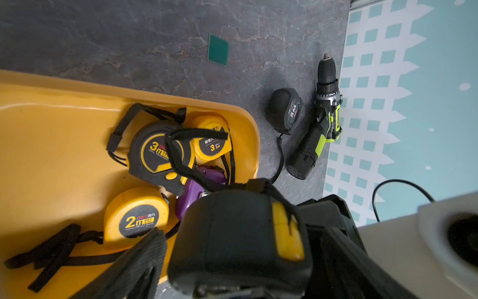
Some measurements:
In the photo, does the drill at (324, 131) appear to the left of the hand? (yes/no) No
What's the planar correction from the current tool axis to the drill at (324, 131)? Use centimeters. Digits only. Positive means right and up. [19.4, -5.8]
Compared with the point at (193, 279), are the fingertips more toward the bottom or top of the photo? Top
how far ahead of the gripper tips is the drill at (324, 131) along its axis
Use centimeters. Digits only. 29.5
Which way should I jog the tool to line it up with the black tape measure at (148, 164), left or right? left
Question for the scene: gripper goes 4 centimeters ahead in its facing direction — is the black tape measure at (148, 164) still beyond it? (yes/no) Yes
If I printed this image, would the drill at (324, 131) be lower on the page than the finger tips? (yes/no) No
